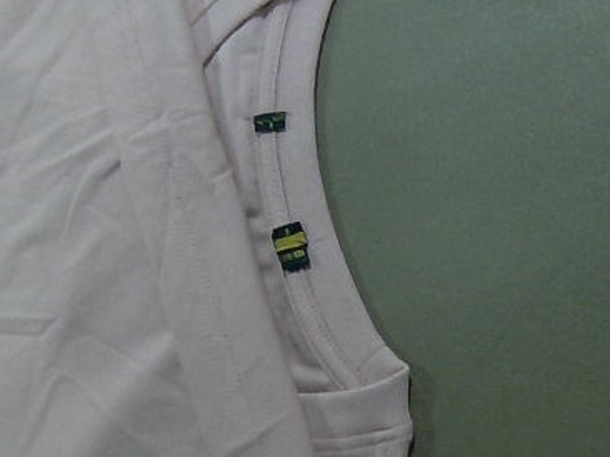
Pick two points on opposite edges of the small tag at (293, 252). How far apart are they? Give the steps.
Physical size ≈ 1.8 cm
Endpoints: (284, 225), (299, 269)
Size in pixels = sqrt((299 - 284)^2 + (269 - 225)^2) = 46 px
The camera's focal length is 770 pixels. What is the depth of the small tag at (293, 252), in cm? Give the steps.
Depth = focal length * physical size / size in pixels = 770 * 1.8 / 46 = 30.1 cm
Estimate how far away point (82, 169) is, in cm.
30.6
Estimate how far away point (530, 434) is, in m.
0.260
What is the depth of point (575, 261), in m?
0.266
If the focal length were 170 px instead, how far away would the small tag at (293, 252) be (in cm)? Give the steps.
Depth = focal length * physical size / size in pixels = 170 * 1.8 / 46 = 6.7 cm
